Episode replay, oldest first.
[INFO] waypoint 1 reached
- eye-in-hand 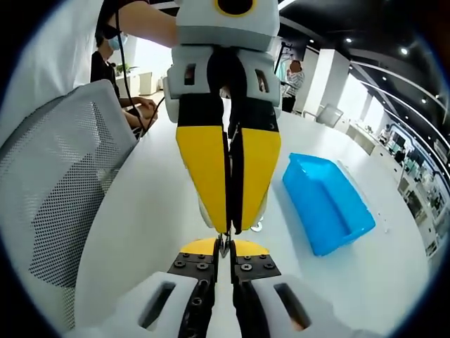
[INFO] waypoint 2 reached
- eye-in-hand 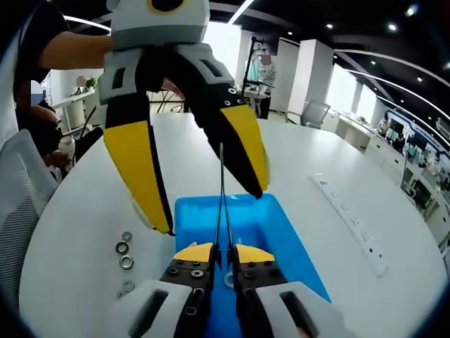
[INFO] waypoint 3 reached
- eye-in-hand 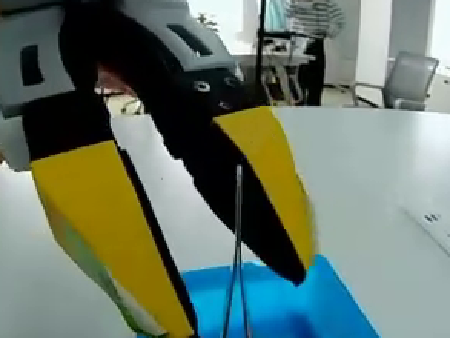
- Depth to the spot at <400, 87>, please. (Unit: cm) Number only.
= 213.4
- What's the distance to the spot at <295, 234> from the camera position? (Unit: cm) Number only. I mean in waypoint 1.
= 17.2
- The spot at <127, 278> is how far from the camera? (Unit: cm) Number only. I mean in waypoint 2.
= 11.9
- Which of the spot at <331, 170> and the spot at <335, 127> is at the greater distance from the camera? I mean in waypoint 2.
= spot at <335, 127>
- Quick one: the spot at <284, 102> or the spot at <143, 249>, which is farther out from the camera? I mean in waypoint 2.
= spot at <284, 102>
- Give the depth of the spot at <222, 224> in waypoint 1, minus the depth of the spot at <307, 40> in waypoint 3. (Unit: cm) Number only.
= -207.0
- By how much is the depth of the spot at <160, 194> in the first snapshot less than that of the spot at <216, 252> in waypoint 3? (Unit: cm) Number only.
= 9.7
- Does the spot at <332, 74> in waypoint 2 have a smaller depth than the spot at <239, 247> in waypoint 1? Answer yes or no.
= no
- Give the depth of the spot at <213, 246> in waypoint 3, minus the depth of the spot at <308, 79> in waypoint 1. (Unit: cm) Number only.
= -302.0
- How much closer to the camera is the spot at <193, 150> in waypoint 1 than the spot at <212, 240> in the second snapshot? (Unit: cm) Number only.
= 11.8
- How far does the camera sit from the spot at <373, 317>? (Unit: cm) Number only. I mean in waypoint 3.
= 20.7
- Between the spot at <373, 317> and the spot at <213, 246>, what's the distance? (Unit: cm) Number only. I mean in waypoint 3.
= 15.3
